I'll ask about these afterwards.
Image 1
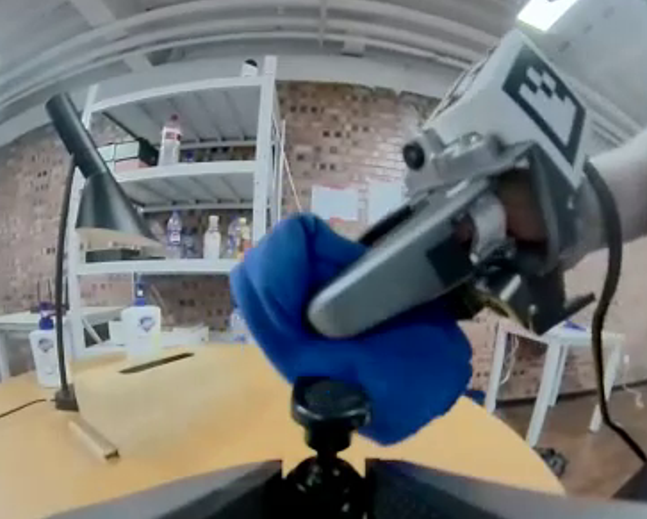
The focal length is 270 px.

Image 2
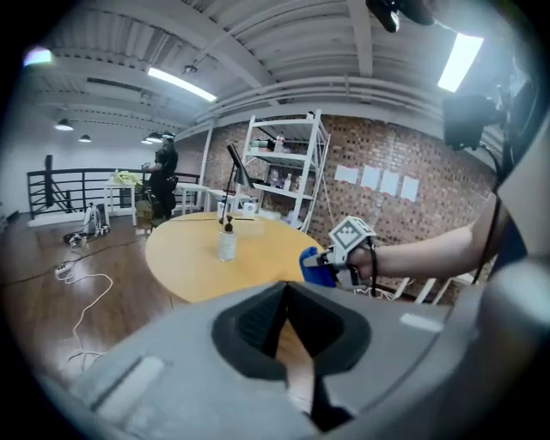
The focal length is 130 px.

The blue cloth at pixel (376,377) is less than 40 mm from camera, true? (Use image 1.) No
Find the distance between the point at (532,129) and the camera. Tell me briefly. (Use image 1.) The depth is 99 mm.
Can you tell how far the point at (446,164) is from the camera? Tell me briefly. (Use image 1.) 140 mm.
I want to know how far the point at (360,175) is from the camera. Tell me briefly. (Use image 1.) It's about 1750 mm away.
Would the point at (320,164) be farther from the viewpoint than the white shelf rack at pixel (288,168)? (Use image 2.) No
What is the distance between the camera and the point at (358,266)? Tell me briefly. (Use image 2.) Looks like 252 mm.
